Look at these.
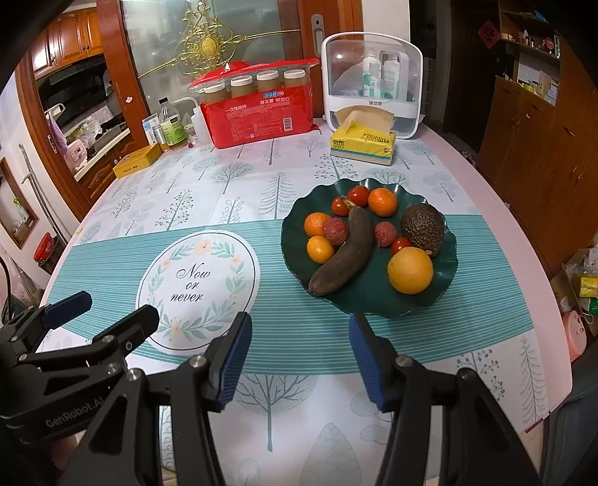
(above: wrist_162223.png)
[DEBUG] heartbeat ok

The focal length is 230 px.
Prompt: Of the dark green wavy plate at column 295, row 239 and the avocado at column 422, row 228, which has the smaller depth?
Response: avocado

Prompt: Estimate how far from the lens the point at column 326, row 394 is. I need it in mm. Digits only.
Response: 195

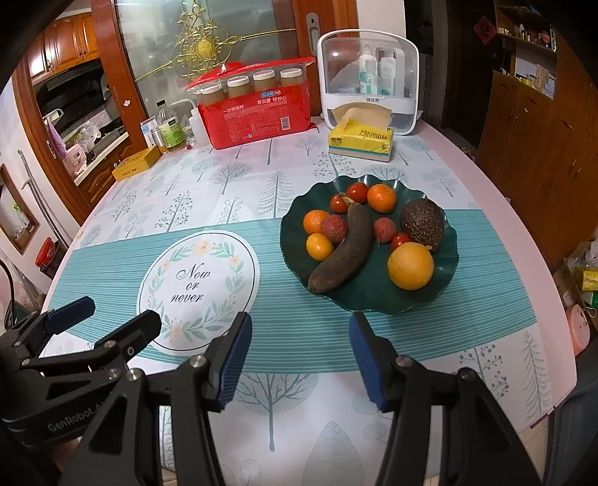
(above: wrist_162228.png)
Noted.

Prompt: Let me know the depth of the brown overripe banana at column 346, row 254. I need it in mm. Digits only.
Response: 245

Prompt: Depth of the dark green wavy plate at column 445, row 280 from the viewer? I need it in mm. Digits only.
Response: 223

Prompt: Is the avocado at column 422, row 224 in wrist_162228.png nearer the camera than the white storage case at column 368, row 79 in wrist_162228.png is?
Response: yep

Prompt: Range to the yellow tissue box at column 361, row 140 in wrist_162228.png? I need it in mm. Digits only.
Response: 413

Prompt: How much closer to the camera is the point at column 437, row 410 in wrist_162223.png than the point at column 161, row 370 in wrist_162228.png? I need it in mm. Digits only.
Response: 53

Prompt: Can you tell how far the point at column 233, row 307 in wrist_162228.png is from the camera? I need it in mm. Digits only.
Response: 265

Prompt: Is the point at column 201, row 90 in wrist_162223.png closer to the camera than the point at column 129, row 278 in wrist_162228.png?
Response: nope

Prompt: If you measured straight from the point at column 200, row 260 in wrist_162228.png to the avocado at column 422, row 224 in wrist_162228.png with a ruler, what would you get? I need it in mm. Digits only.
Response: 309

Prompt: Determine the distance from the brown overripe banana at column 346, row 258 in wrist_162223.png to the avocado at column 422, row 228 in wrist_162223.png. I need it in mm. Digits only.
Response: 105

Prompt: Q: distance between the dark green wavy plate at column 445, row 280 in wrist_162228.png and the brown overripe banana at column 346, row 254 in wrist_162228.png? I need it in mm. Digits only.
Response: 122

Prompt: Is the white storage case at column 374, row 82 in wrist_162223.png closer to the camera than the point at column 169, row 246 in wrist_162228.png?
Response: nope

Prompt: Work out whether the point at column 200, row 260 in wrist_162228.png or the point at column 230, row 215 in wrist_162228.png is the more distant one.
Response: point at column 230, row 215 in wrist_162228.png

